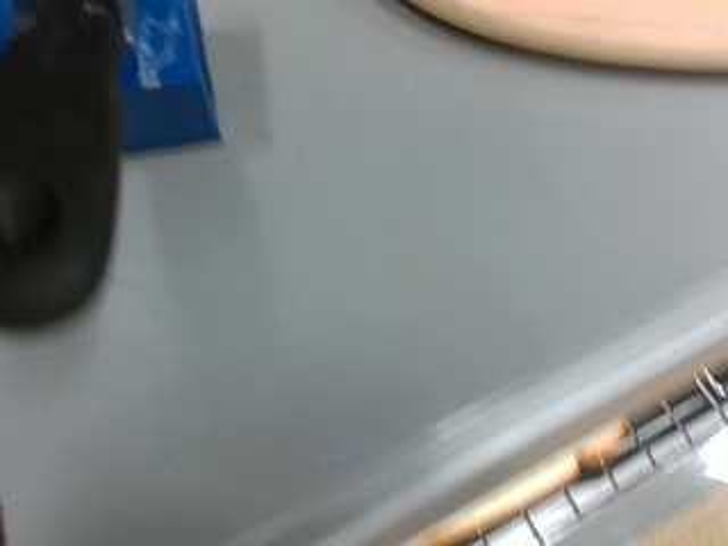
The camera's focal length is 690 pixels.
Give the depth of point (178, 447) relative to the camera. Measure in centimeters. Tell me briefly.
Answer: Point (178, 447) is at a depth of 15.3 cm.
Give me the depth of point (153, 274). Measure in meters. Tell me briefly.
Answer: The estimated depth of point (153, 274) from the camera is 0.170 m.
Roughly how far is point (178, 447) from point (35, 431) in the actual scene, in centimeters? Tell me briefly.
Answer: Straight-line distance, point (178, 447) to point (35, 431): 3.2 cm.
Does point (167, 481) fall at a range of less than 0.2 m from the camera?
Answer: yep
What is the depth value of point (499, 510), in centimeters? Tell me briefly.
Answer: The z-distance from the camera to point (499, 510) is 25.1 cm.
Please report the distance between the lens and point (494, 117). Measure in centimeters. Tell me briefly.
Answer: Point (494, 117) sits 19.0 cm from the camera.
